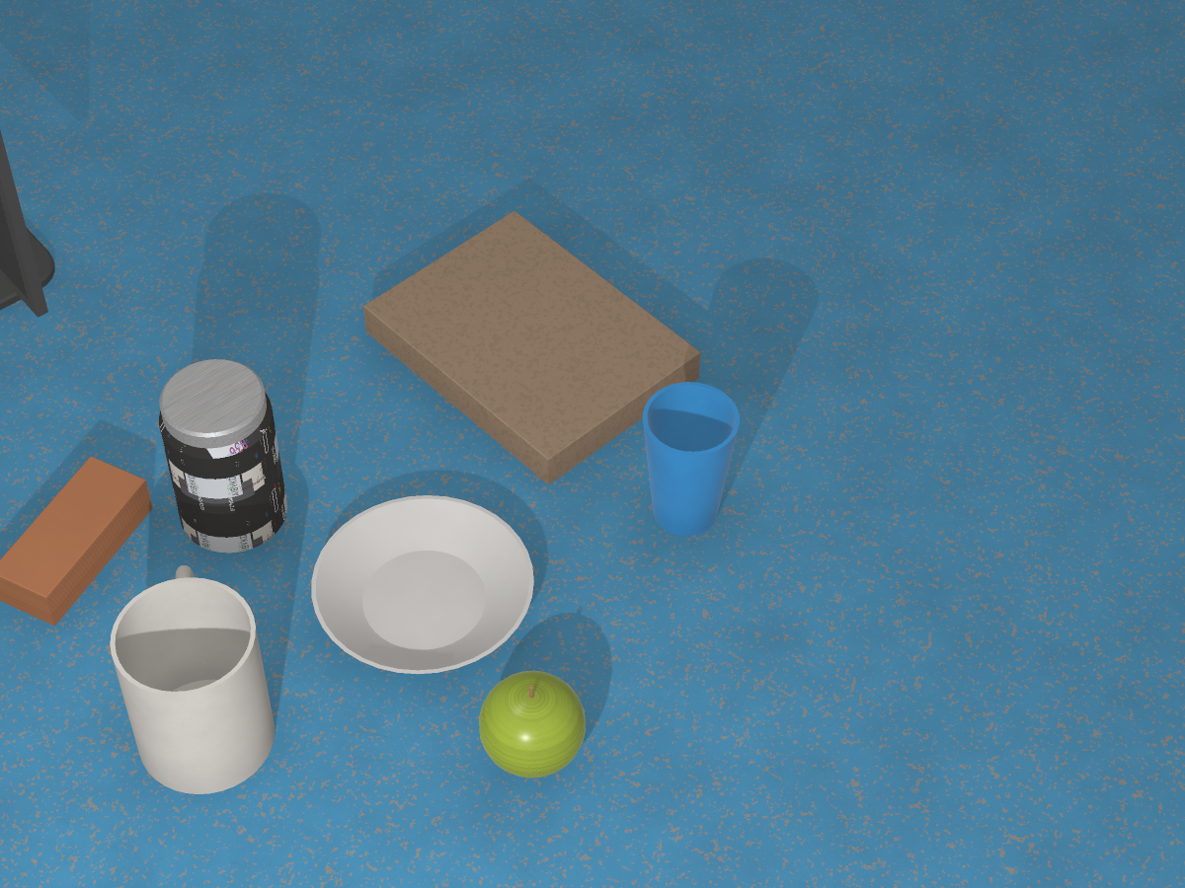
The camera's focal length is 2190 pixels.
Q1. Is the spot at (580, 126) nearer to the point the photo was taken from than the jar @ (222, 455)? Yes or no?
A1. no

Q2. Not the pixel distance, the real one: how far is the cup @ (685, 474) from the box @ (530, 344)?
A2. 20 cm

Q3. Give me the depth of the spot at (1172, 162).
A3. 178 cm

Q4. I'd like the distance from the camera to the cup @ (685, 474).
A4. 146 cm

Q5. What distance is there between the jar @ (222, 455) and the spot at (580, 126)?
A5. 51 cm

